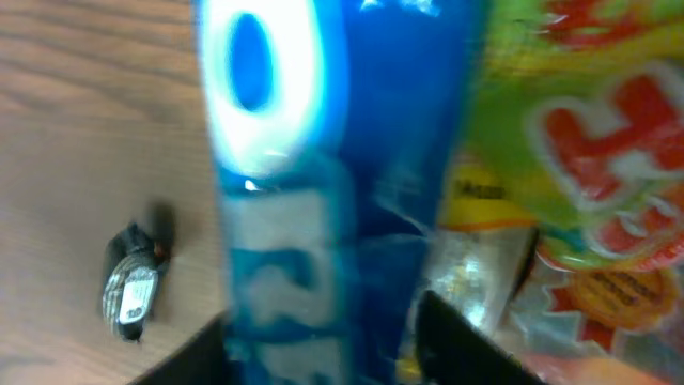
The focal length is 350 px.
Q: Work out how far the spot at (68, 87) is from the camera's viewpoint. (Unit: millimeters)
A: 186mm
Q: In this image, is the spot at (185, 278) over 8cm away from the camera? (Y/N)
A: Y
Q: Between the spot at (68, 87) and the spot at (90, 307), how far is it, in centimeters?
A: 14.0cm
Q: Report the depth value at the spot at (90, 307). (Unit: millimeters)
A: 226mm
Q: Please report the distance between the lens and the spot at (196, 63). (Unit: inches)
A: 6.4in
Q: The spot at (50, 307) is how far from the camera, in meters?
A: 0.236m
